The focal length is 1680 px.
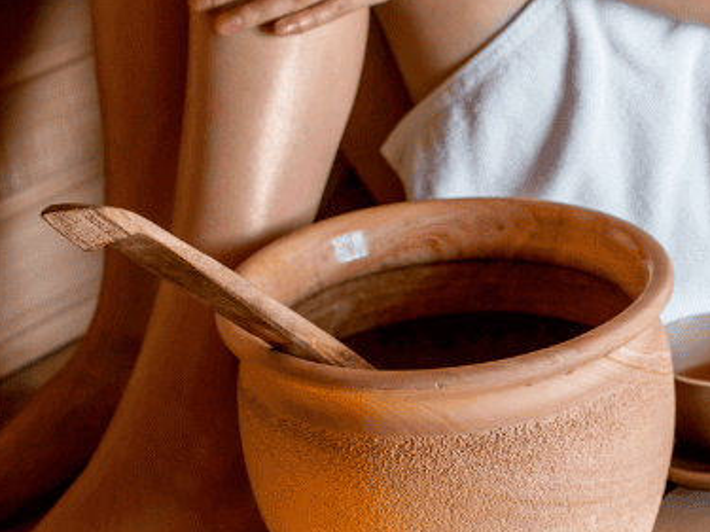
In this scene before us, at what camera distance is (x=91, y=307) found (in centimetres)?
185

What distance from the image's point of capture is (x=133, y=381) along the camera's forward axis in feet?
4.44

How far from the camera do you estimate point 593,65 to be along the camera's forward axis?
55.1 inches

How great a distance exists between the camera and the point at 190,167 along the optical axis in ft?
4.31

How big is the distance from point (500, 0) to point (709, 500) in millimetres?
446

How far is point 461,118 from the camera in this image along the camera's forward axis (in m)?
1.42

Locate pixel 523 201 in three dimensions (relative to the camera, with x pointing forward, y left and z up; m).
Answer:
(1.26, -0.13, 0.05)

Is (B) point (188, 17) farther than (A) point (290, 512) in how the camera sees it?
Yes

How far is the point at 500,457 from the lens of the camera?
1049 millimetres

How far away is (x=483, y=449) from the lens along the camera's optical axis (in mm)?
1046

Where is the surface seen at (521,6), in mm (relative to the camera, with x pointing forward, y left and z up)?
(1403, -139, 216)

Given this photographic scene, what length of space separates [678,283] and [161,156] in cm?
48

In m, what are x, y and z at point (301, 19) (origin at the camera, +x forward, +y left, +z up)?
(1.28, 0.04, 0.18)

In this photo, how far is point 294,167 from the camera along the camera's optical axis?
51.6 inches

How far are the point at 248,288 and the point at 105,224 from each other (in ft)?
0.34

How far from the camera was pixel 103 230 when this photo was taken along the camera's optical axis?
1046 millimetres

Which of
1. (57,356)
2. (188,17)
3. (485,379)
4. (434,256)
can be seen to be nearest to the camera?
(485,379)

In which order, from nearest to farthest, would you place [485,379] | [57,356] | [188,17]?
[485,379] < [188,17] < [57,356]

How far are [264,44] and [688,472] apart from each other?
0.47m

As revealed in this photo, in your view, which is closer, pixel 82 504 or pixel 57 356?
pixel 82 504

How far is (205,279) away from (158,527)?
29cm

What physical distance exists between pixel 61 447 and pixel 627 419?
602mm

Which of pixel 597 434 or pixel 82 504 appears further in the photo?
pixel 82 504
